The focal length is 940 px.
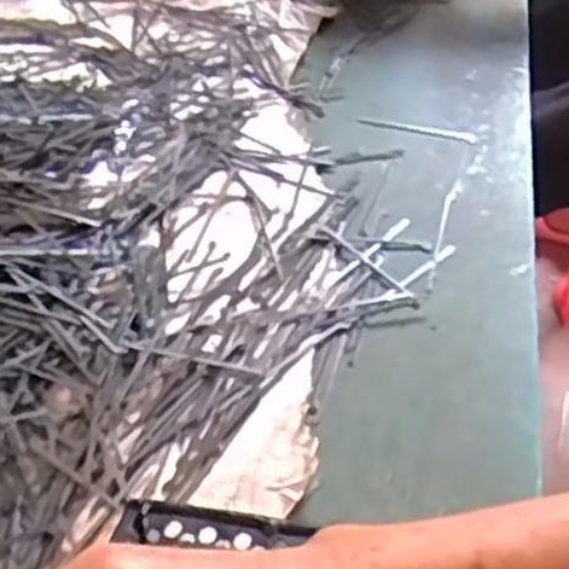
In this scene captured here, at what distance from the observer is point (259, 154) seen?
815mm

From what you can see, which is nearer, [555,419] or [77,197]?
[77,197]

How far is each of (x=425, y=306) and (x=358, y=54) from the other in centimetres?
35.6

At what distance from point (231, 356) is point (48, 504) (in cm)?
14.6

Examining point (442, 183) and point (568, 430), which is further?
point (568, 430)

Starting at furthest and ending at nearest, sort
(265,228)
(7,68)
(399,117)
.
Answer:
(7,68)
(399,117)
(265,228)

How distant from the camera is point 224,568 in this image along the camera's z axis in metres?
0.318

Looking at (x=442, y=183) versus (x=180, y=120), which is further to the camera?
(x=180, y=120)

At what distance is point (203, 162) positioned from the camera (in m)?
0.810

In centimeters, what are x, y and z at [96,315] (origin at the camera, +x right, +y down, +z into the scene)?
(-13.1, 2.1, 67.7)

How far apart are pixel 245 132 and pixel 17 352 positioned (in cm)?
29.6

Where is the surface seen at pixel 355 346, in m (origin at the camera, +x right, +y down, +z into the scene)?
(0.049, 0.042, 0.643)

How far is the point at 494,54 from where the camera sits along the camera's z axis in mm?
894

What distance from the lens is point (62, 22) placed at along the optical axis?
1.031 meters

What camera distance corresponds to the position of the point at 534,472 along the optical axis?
1.829ft

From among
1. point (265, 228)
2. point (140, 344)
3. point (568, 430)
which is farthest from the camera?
point (568, 430)

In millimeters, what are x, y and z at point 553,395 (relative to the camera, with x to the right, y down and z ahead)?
(393, 163, 1358)

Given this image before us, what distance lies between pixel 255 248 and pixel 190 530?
0.974 feet

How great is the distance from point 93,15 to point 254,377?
571 millimetres

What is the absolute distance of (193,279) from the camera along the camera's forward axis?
70.7cm

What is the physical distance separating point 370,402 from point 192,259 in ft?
0.654

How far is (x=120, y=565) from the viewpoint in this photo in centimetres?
29.9

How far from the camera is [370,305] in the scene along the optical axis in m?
0.667
